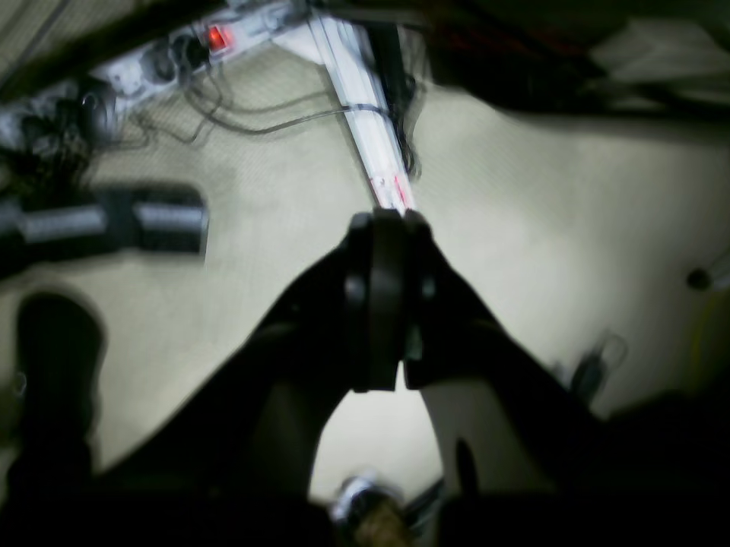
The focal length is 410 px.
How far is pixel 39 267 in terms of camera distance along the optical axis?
0.565 m

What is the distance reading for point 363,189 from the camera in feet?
2.438

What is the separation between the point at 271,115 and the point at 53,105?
0.269 m

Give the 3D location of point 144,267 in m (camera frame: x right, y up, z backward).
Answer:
(-0.352, 0.009, -0.675)

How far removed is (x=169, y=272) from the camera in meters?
0.693

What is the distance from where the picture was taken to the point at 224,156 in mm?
646

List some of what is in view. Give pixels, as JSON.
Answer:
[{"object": "power strip", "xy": [190, 45]}]

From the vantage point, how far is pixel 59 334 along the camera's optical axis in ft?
2.067

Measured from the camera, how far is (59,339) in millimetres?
629

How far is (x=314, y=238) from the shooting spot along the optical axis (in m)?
0.754

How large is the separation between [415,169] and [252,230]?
0.315 m

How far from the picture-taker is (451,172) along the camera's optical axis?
0.799 meters

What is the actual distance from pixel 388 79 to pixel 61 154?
451 mm

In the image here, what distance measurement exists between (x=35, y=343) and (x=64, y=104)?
350 millimetres

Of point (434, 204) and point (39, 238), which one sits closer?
point (39, 238)

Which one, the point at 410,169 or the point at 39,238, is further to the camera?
the point at 410,169

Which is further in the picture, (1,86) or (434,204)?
(434,204)

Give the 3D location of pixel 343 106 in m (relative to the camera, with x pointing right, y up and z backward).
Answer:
(-0.033, 0.259, -0.645)
